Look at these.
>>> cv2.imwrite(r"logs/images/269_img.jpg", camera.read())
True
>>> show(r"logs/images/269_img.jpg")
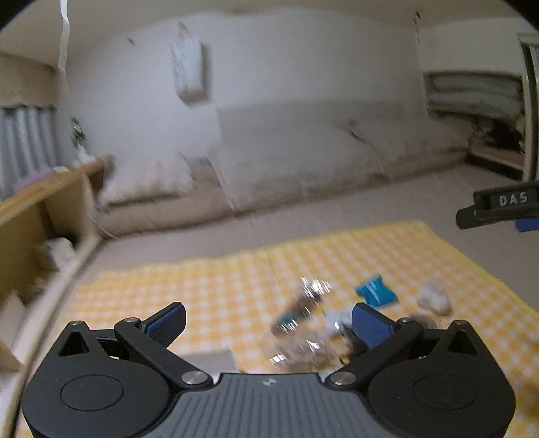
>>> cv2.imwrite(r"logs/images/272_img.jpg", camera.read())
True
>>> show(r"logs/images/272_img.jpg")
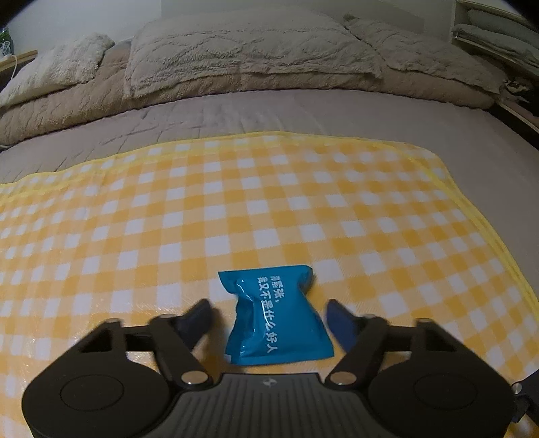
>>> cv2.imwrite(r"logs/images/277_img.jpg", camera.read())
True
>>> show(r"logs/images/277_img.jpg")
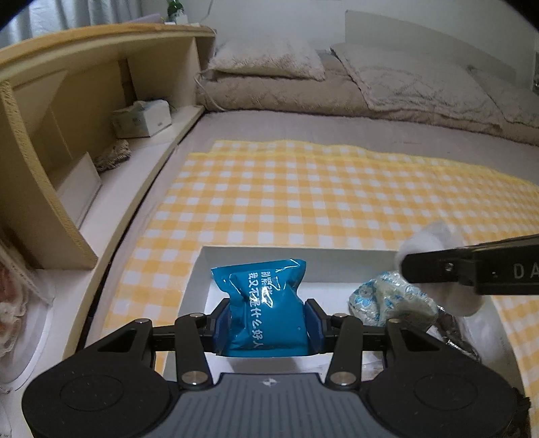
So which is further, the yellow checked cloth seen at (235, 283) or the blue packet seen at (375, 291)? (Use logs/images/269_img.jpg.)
The yellow checked cloth
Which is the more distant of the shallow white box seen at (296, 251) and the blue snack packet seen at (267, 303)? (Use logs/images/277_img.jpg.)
The shallow white box
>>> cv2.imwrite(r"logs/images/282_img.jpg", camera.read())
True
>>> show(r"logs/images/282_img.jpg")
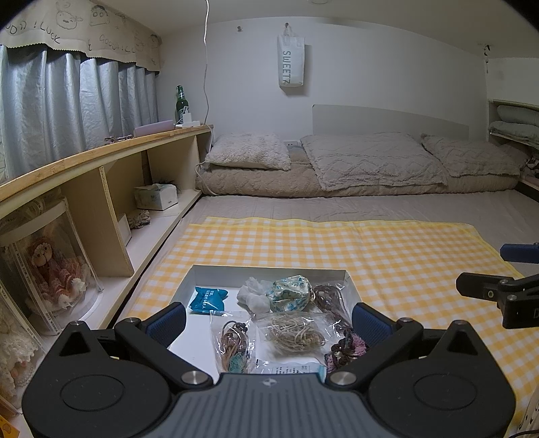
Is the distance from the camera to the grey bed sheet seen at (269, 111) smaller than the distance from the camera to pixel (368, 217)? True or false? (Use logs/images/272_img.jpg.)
False
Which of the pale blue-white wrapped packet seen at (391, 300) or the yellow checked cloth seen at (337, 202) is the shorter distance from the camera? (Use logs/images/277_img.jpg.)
The pale blue-white wrapped packet
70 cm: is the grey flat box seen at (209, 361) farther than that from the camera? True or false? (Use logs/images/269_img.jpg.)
False
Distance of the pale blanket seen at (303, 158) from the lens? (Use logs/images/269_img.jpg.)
98.4 cm
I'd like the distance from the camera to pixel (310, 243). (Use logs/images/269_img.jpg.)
66.8 cm
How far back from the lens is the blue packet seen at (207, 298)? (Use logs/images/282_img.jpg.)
44.7 cm
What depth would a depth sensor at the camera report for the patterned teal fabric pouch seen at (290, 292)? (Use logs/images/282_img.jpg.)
42.7 cm
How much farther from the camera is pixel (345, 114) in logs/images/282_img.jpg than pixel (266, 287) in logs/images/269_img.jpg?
71.0 cm
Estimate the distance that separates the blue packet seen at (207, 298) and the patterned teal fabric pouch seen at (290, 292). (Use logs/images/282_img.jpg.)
15.2 cm
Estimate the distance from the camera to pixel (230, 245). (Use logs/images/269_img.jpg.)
72.3 cm
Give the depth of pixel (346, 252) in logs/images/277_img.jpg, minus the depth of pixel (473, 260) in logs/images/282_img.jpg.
-30.9 cm
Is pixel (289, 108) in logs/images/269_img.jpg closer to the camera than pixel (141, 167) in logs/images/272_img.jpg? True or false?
False
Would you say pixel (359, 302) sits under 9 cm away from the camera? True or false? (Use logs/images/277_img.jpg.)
False
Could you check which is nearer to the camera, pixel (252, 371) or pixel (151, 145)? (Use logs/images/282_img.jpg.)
Pixel (252, 371)
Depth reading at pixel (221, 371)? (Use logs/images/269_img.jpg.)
33.5 cm
